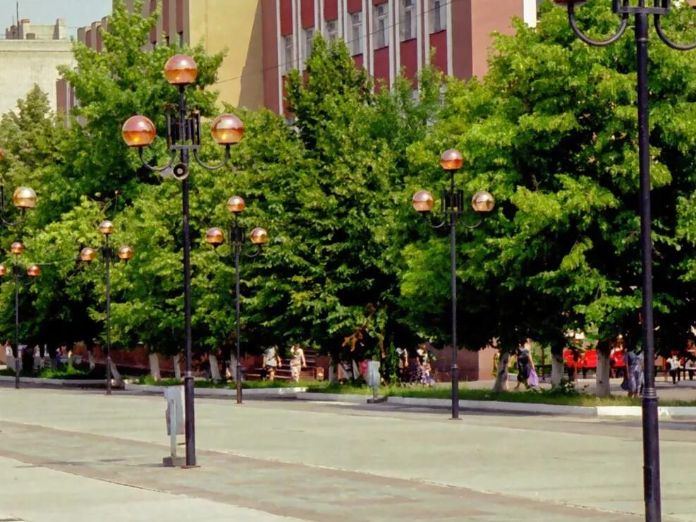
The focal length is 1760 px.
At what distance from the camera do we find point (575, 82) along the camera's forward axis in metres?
40.8

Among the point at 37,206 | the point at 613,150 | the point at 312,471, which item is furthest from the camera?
the point at 37,206

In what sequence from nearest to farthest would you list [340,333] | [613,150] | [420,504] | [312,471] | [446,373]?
[420,504] → [312,471] → [613,150] → [340,333] → [446,373]

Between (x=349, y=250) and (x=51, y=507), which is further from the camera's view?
(x=349, y=250)

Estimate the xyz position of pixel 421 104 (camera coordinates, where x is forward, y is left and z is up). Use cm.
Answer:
(5568, -230, 491)

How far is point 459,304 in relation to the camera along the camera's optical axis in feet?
148

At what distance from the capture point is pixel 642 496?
59.8ft

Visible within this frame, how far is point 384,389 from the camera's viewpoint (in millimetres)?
52993

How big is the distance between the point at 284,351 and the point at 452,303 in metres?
22.6

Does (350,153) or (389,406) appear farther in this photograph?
(350,153)

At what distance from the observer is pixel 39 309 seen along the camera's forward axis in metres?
77.9

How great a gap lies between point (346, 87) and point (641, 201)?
44.1 m

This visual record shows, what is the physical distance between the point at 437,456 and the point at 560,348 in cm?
1939

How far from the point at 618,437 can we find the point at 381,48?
40301 millimetres

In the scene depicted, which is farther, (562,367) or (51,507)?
(562,367)

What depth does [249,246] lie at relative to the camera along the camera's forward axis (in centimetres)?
5566

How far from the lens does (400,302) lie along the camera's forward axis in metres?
47.8

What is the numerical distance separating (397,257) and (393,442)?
21968 millimetres

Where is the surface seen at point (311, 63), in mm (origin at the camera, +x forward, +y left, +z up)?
(58088, 1207, 6509)

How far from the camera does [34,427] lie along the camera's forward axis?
34531 mm

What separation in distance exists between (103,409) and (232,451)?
1837 centimetres

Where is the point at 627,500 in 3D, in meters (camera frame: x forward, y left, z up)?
(18.09, -2.83, -2.43)

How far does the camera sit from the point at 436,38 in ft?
209
